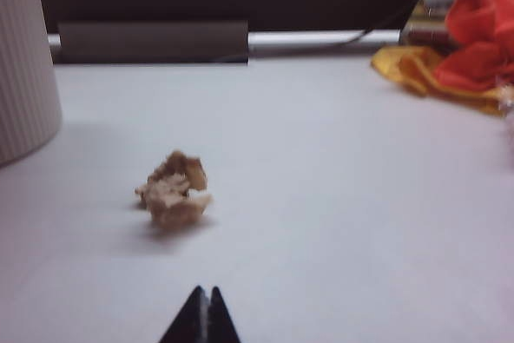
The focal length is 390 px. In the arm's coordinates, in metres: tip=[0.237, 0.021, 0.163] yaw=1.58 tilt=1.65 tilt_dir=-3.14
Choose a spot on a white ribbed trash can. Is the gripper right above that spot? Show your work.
White ribbed trash can: at (9, 107)
Going straight down, the gripper lands: below the picture
Gap right in the picture ≈ -0.239 m
Gap up in the picture ≈ 0.301 m
Picture right, in the arm's axes = (cos(yaw), sin(yaw)) = (cos(1.58), sin(1.58)) = (-0.009, 1.000)
Picture up, in the arm's axes = (-sin(yaw), cos(yaw)) = (-1.000, -0.009)
Move = gap right × picture right + gap up × picture up = -0.239 × (-0.009, 1.000) + 0.301 × (-1.000, -0.009) = (-0.299, -0.242) m
Target = tip + move = (0.237, 0.021) + (-0.299, -0.242) = (-0.062, -0.221) m
Distance to move = √((-0.299)² + (-0.242)²) = 0.385 m
Lined up (within 0.02 m)? 0.385 ≥ 0.02, so no
